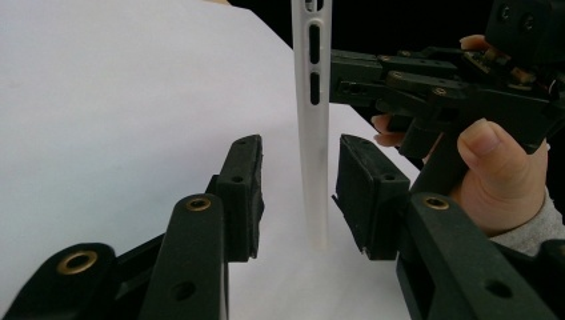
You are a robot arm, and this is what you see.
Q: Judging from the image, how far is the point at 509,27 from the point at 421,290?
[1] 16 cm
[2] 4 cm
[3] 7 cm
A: 1
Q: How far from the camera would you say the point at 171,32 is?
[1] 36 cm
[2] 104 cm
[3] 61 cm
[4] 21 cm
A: 1
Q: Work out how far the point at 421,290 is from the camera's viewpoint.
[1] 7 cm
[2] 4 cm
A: 1
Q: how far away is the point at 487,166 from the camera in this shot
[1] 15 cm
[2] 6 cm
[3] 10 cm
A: 1
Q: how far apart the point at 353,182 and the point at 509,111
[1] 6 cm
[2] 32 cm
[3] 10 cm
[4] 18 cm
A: 3
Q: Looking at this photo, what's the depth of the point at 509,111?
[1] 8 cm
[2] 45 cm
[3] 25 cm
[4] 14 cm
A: 4
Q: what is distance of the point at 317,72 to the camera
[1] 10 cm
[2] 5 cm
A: 1
